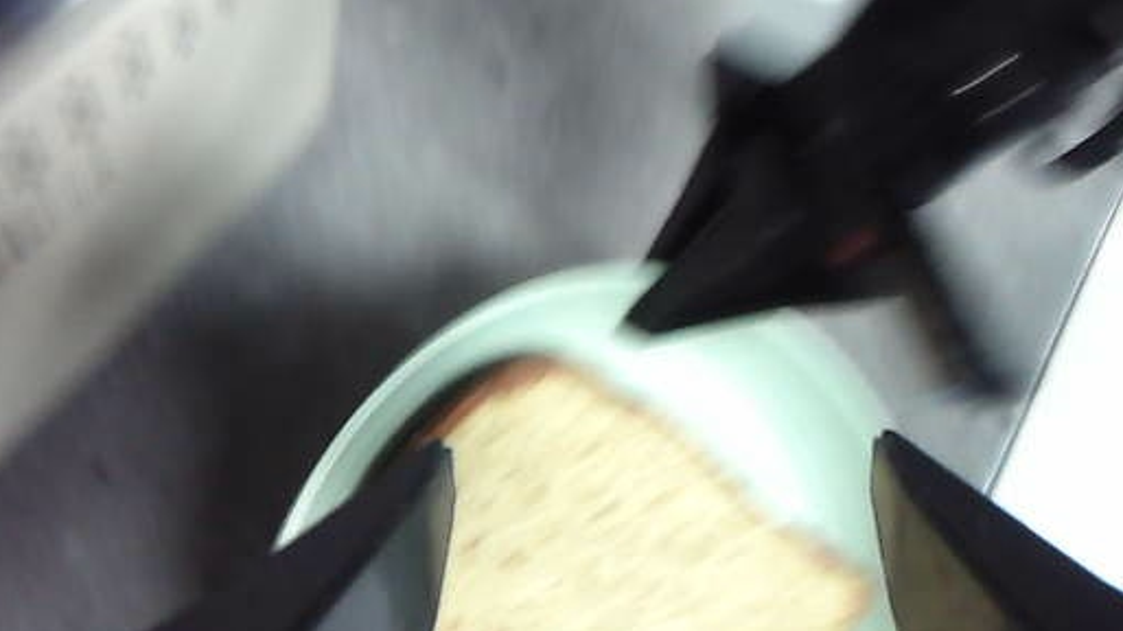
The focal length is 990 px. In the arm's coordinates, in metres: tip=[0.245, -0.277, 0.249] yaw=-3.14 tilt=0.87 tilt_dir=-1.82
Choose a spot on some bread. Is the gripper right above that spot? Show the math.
Bread: at (629, 577)
Spot straight below the gripper: (518, 588)
Error right in the picture ≈ 0.027 m
Error up in the picture ≈ 0.004 m
Picture right, in the arm's axes = (cos(yaw), sin(yaw)) = (cos(-3.14), sin(-3.14)) = (-1.000, -0.002)
Picture up, in the arm's axes = (-sin(yaw), cos(yaw)) = (0.002, -1.000)
Move = error right × picture right + error up × picture up = 0.027 × (-1.000, -0.002) + 0.004 × (0.002, -1.000) = (-0.027, -0.004) m
Target = tip + move = (0.245, -0.277) + (-0.027, -0.004) = (0.218, -0.281) m
Length of the move = √((-0.027)² + (-0.004)²) = 0.027 m
Lined up (within 0.02 m)? 0.027 ≥ 0.02, so no
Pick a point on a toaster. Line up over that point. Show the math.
Toaster: at (128, 136)
Spot straight below the gripper: (518, 588)
Error right in the picture ≈ -0.095 m
Error up in the picture ≈ 0.085 m
Picture right, in the arm's axes = (cos(yaw), sin(yaw)) = (cos(-3.14), sin(-3.14)) = (-1.000, -0.002)
Picture up, in the arm's axes = (-sin(yaw), cos(yaw)) = (0.002, -1.000)
Move = error right × picture right + error up × picture up = -0.095 × (-1.000, -0.002) + 0.085 × (0.002, -1.000) = (0.095, -0.085) m
Target = tip + move = (0.245, -0.277) + (0.095, -0.085) = (0.340, -0.362) m
Length of the move = √(0.095² + (-0.085)²) = 0.127 m
Lined up before moving (within 0.02 m)? 0.127 ≥ 0.02, so no
